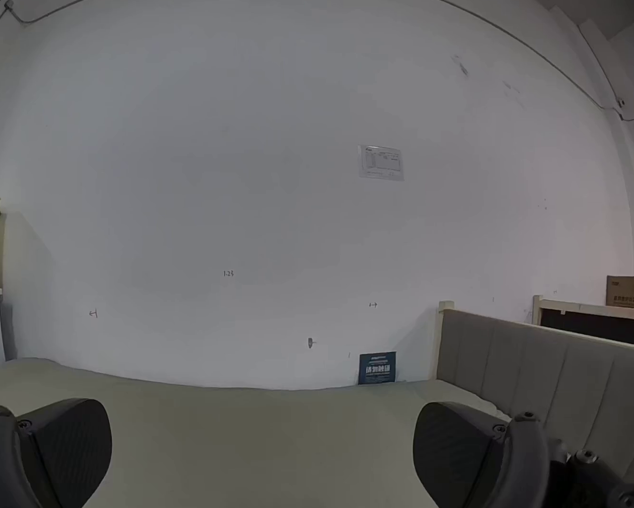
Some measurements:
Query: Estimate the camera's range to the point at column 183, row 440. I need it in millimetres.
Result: Approximately 553 millimetres
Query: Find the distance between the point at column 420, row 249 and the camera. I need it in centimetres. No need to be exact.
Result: Approximately 123 centimetres
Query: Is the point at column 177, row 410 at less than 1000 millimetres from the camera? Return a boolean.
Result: True
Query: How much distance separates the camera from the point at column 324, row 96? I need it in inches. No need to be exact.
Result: Approximately 47 inches
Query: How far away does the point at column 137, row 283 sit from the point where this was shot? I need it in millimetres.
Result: Approximately 966 millimetres
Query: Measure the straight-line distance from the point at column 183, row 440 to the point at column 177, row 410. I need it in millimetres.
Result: Approximately 196 millimetres
